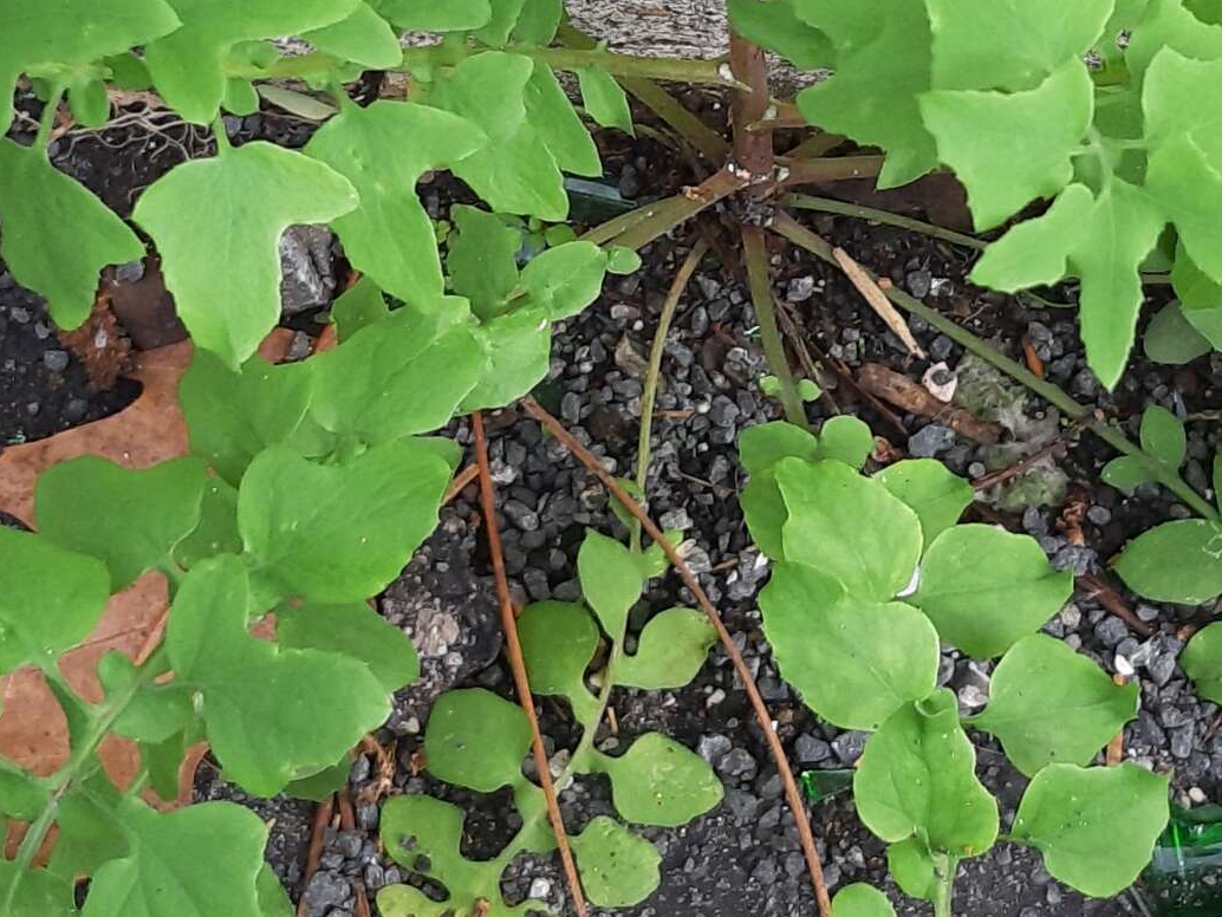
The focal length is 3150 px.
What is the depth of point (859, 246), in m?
0.658
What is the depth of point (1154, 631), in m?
0.624
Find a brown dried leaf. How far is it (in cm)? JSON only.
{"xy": [47, 719], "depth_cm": 59.0}
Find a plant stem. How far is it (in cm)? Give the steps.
Location: (964, 339)
Opposite edges: (771, 218), (1133, 446)
Span in pixels = √((1133 − 771)² + (446 − 218)²) = 428 px
Physical span ≈ 8.7 cm
Depth = focal length × physical span / span in pixels = 3150 × 8.7 / 428 = 64.0 cm
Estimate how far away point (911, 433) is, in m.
0.642
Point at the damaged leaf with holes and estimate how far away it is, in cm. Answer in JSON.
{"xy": [512, 792], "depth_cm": 60.3}
